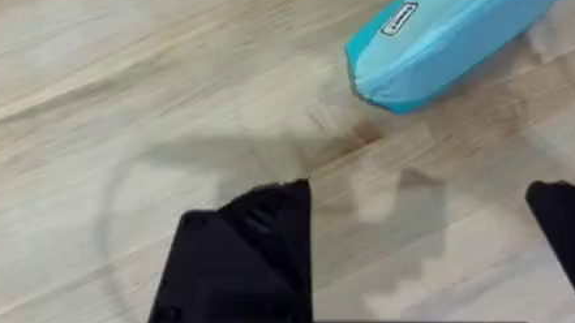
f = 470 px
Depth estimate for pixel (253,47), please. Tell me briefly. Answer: From where the picture was taken, pixel (253,47) is about 39.5 cm away.
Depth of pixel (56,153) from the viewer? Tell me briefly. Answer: The camera sees pixel (56,153) at a depth of 38.1 cm.
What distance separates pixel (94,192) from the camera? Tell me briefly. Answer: From the lens, pixel (94,192) is about 38.2 cm away.
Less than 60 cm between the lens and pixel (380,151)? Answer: Yes
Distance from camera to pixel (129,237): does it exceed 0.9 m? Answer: No
